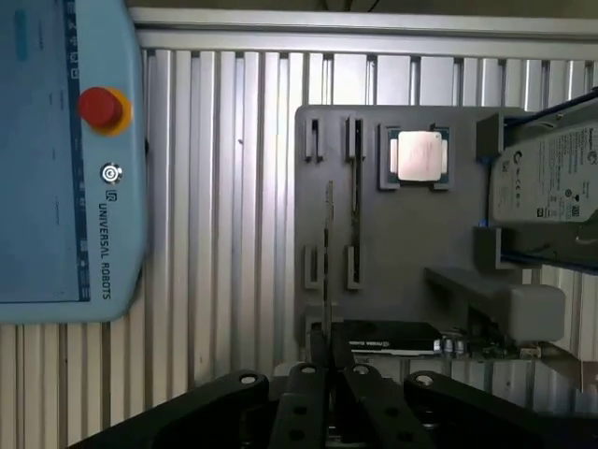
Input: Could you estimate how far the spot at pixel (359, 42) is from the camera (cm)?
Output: 33.0 cm
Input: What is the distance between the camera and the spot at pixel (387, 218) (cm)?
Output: 32.8 cm
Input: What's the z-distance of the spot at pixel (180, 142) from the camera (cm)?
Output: 33.3 cm
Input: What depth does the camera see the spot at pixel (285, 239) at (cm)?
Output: 33.7 cm
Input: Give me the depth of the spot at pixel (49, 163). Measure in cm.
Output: 30.1 cm
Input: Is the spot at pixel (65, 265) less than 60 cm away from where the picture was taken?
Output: yep
